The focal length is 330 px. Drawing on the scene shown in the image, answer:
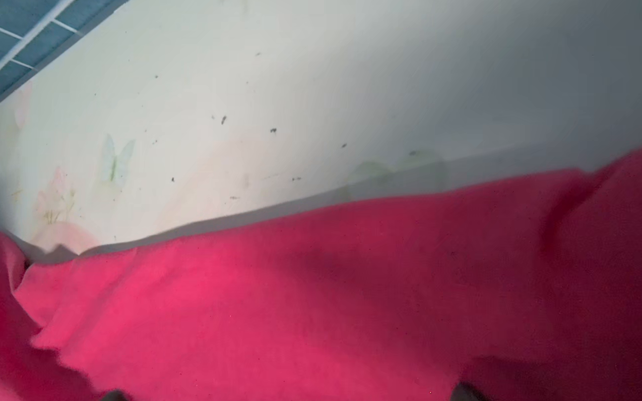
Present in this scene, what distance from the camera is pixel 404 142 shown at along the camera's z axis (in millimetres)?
120

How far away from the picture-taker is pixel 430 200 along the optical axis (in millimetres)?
108

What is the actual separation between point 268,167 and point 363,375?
86mm

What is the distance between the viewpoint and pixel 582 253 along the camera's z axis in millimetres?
86

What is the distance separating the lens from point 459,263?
0.098m

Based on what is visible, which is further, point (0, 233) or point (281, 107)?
point (0, 233)

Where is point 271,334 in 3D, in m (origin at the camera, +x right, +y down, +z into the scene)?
(-0.019, 0.048, 0.125)

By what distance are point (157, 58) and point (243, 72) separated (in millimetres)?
84

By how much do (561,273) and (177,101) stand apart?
7.43 inches

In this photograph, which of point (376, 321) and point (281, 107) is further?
point (281, 107)

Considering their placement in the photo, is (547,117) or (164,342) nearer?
(547,117)

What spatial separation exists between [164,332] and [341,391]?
9.6 cm

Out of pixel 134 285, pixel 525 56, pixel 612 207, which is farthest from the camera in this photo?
pixel 134 285

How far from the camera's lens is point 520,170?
0.102 m

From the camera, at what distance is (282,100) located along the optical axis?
0.150 m

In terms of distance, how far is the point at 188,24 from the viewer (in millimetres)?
194

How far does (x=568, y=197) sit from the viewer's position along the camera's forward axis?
0.091 metres

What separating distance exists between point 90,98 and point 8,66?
255 mm

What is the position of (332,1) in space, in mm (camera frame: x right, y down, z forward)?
(4, -78, 144)

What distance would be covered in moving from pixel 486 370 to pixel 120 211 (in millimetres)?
212

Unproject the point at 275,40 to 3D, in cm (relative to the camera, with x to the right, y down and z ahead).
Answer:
(-2.2, -6.9, 15.7)

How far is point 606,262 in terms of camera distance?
8.4 cm

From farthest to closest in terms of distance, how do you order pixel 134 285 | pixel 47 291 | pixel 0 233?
pixel 0 233
pixel 47 291
pixel 134 285
